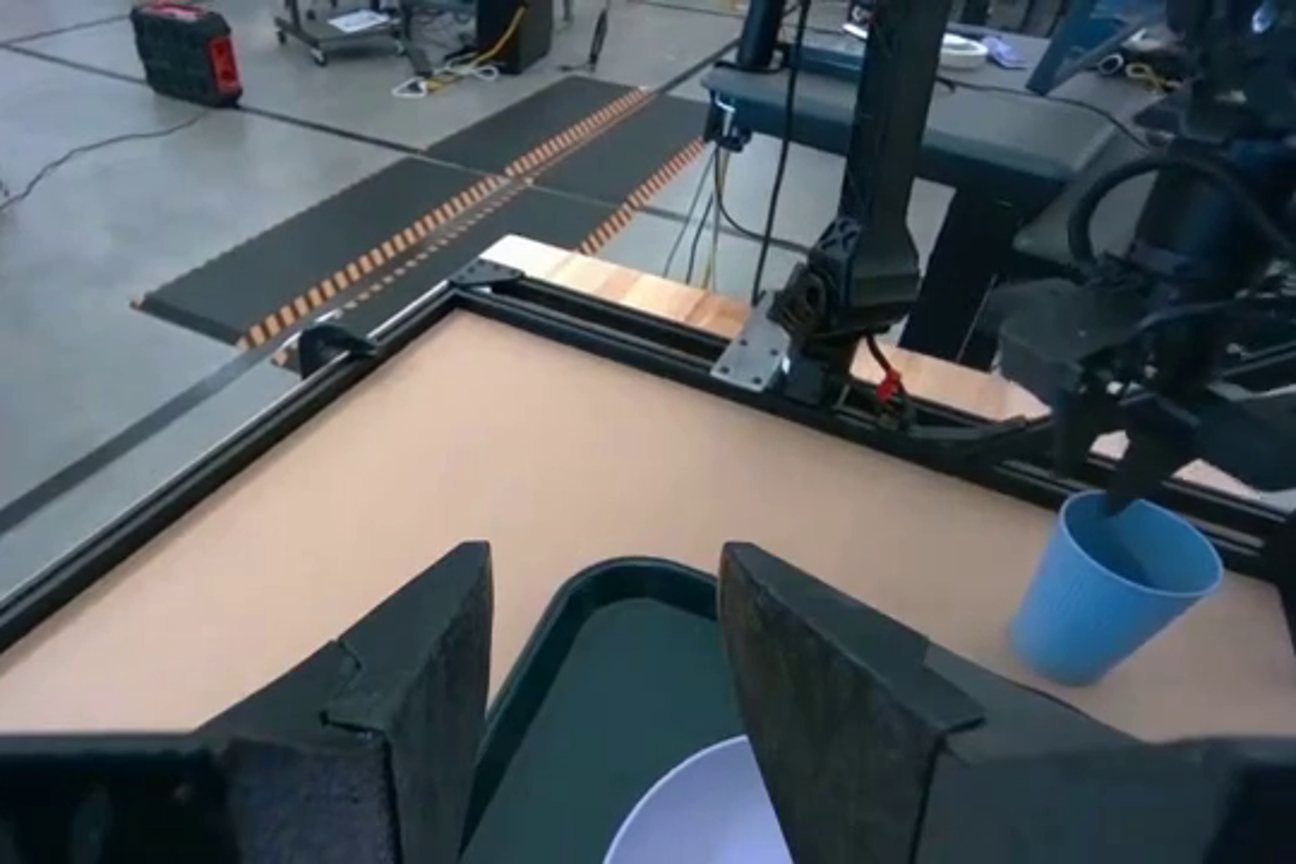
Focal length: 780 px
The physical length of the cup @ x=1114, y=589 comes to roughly 140 millimetres.
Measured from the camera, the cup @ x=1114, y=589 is 490 millimetres away.
